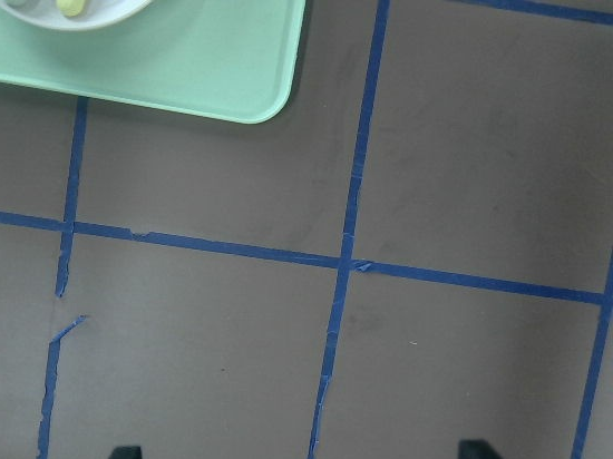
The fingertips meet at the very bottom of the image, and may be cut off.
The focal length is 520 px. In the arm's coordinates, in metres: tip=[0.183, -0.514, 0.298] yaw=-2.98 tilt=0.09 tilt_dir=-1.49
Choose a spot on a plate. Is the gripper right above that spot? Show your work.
Plate: at (49, 19)
Where the gripper would land: (273, 328)
Offset right in the image ≈ -0.183 m
Offset up in the image ≈ 0.267 m
Image right, in the arm's axes = (cos(yaw), sin(yaw)) = (cos(-2.98), sin(-2.98)) = (-0.987, -0.161)
Image up, in the arm's axes = (-sin(yaw), cos(yaw)) = (0.161, -0.987)
Move = offset right × image right + offset up × image up = -0.183 × (-0.987, -0.161) + 0.267 × (0.161, -0.987) = (0.224, -0.234) m
Goal = tip + move = (0.183, -0.514) + (0.224, -0.234) = (0.407, -0.748) m
Length of the move = √(0.224² + (-0.234)²) = 0.324 m
Lined up (within 0.02 m)? 0.324 ≥ 0.02, so no
